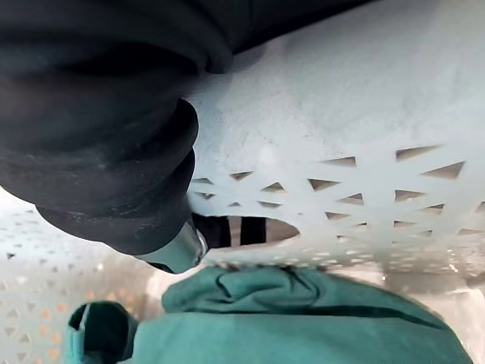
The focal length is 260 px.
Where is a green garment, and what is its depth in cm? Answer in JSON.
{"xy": [286, 362], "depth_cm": 12.4}
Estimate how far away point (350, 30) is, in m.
0.048
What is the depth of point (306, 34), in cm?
4.9
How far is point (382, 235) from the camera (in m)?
0.114
